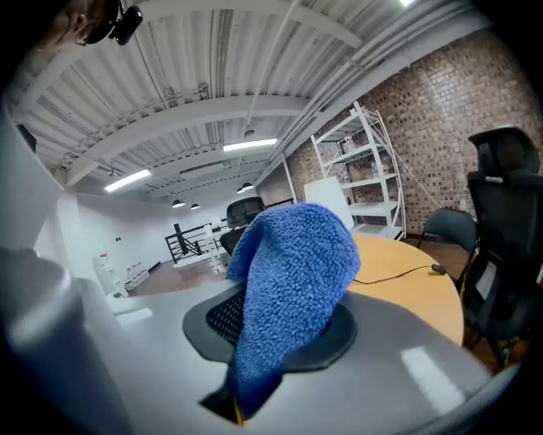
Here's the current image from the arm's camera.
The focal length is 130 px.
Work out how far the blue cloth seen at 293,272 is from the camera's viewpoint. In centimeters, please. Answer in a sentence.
The camera sees the blue cloth seen at 293,272 at a depth of 6.9 cm.
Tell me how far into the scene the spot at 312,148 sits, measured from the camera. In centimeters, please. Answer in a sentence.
The range from the camera to the spot at 312,148 is 279.9 cm.
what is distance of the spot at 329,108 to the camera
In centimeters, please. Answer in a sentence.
Relative to the camera, the spot at 329,108 sits at a depth of 193.5 cm.
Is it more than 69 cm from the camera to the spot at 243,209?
yes
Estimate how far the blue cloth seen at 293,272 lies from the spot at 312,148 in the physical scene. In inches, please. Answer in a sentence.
A straight line from the spot at 312,148 to the blue cloth seen at 293,272 would be 130.3 in long.
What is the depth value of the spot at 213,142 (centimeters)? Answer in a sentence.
Along the camera's viewing axis, the spot at 213,142 is 280.0 cm out.
